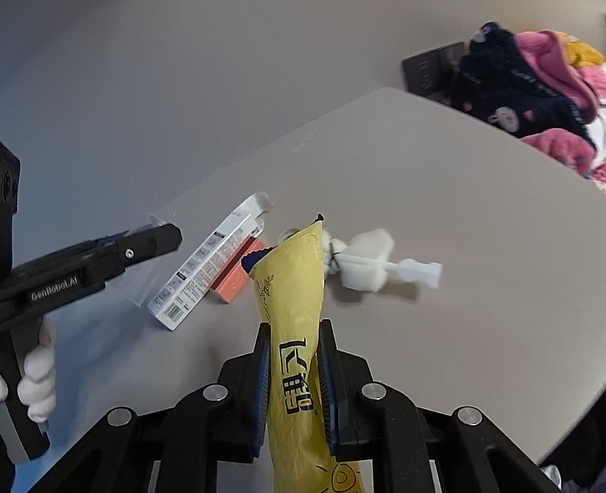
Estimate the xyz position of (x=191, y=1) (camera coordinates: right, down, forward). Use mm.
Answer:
(-141, -317, 294)

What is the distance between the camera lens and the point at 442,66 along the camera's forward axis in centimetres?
48.6

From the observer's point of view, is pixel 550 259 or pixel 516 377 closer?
pixel 516 377

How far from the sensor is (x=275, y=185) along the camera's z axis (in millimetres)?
386

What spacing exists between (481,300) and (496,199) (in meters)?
0.11

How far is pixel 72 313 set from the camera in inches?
14.51

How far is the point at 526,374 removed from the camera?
15.3 centimetres

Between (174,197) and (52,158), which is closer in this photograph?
(52,158)

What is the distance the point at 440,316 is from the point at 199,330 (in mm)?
207

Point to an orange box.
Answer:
(239, 278)

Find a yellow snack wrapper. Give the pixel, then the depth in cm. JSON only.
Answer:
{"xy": [295, 319], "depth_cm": 11.1}

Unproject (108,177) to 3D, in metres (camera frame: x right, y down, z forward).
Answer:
(-0.283, -0.102, 0.389)

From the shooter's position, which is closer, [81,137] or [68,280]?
[68,280]

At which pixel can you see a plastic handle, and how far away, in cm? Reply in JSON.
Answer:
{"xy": [376, 262], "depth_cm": 22.6}

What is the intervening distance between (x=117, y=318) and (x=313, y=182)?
287 millimetres

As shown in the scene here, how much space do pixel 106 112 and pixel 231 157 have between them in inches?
7.98

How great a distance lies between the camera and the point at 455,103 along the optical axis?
0.48 meters

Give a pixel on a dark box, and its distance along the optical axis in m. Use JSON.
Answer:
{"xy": [427, 67], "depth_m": 0.480}

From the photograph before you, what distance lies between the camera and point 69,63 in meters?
0.27

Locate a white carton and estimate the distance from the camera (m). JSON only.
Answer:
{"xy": [207, 268], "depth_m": 0.301}

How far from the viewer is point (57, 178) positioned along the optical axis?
34.7 centimetres

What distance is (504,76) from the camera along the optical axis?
373 millimetres
